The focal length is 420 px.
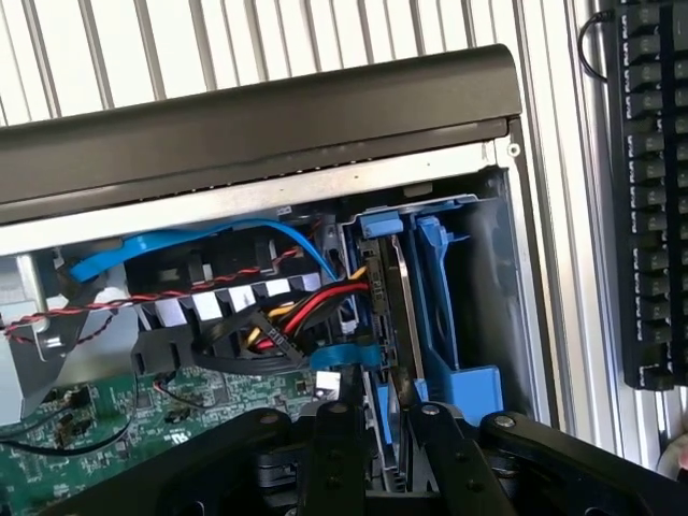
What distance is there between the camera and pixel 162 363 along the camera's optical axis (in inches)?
9.55

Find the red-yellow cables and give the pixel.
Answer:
[312, 307]

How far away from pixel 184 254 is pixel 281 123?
105 millimetres

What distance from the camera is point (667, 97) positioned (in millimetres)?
302

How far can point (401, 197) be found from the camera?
177 millimetres

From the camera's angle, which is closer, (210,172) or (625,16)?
(210,172)

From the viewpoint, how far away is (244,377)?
0.32 metres

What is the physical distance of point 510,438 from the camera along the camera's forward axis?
9.8 centimetres

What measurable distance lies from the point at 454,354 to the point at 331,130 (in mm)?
123

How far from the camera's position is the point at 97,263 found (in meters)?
0.17

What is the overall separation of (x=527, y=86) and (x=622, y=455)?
0.33 metres

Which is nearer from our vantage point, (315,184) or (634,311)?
(315,184)

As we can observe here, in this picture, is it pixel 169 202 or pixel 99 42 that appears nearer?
pixel 169 202

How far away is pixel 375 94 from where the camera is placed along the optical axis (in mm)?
158

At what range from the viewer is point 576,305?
35.3cm

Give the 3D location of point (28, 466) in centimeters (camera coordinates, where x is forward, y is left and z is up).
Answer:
(32.2, 24.3, -15.7)

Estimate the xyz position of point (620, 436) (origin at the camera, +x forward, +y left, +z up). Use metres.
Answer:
(0.365, -0.242, -0.152)

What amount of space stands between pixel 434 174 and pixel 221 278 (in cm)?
11.7
